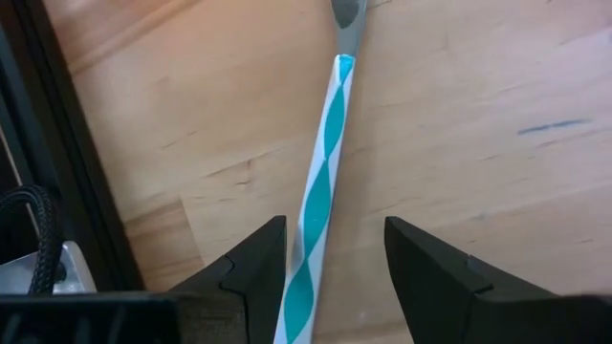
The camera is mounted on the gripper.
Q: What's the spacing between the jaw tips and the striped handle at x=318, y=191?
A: 15 millimeters
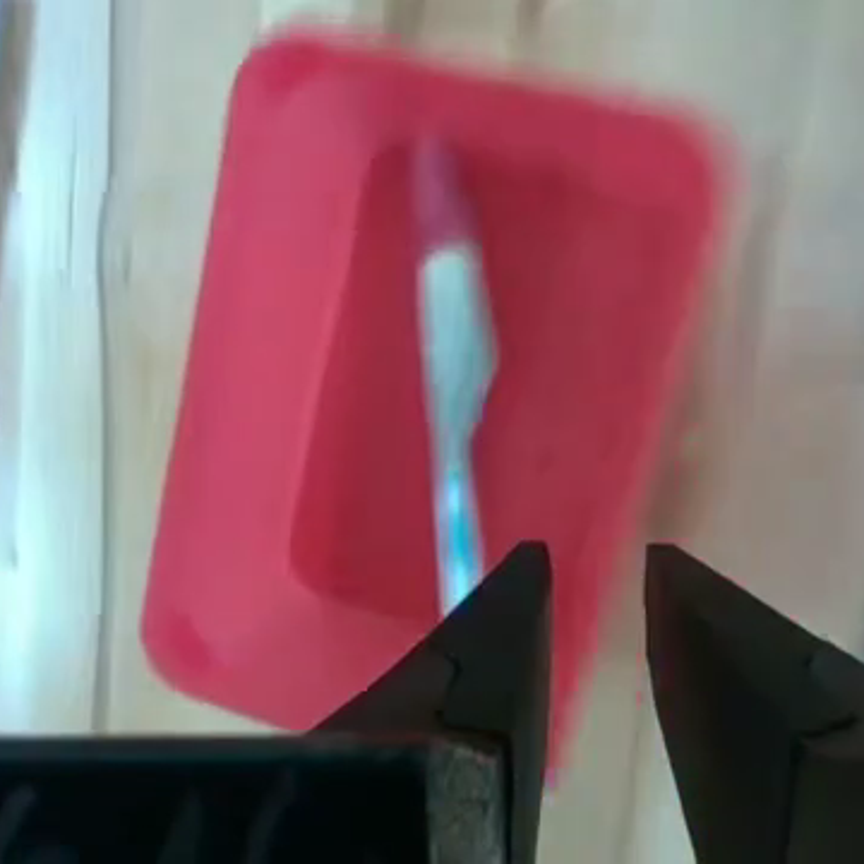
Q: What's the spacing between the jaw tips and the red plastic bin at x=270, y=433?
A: 190 millimeters
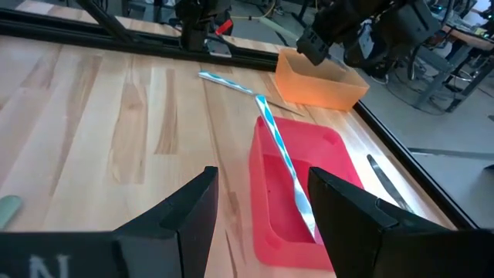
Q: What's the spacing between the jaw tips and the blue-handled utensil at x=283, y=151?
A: 215 millimeters
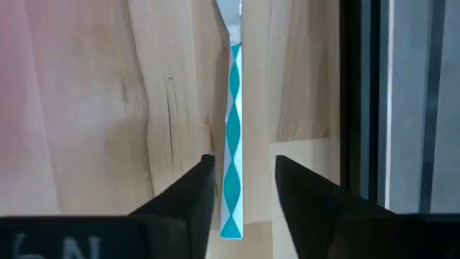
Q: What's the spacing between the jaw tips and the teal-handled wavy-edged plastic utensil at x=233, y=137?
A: 40 millimeters
